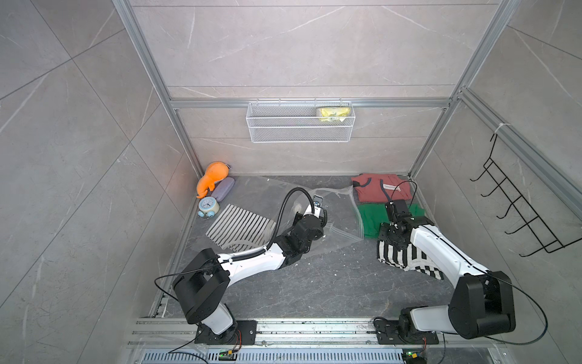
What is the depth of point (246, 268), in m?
0.497
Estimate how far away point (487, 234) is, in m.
0.800
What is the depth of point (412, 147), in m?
1.140
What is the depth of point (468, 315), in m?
0.422
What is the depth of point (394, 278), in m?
0.873
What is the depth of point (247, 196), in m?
1.132
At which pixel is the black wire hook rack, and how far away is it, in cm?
(529, 217), 65.9 cm
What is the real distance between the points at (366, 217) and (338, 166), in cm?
36.0
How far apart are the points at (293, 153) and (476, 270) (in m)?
0.882
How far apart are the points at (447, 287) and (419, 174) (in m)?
0.624
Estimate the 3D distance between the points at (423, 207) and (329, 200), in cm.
49.7
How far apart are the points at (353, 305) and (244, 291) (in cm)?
40.9
